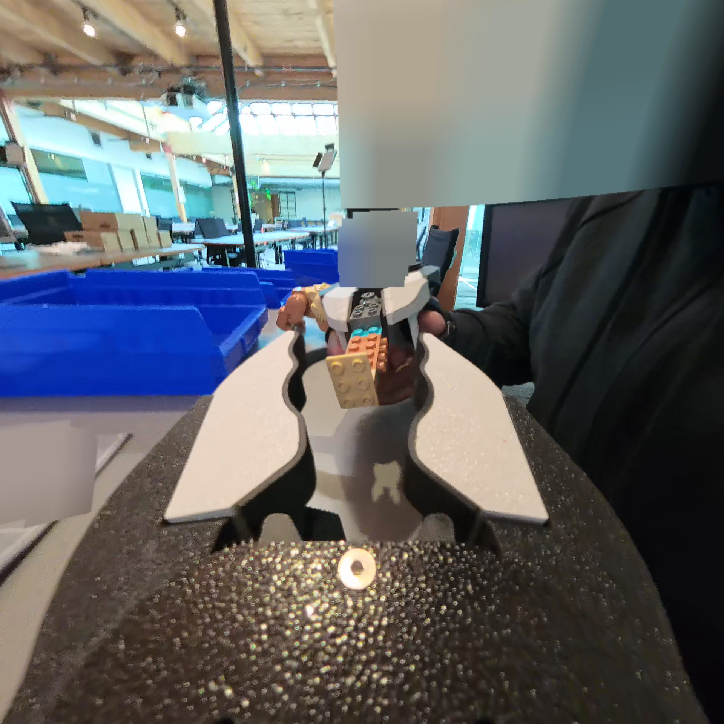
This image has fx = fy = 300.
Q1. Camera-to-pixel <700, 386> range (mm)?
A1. I'd say 146 millimetres.

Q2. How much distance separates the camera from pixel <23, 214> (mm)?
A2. About 2142 millimetres from the camera.

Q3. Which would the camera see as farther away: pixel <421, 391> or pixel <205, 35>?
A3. Pixel <205, 35> is the more distant one.

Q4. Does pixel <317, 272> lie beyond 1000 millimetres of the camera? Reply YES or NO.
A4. NO

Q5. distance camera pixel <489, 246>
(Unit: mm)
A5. The camera is 868 millimetres from pixel <489, 246>.

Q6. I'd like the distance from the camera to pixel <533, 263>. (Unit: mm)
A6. Estimated at 775 millimetres.

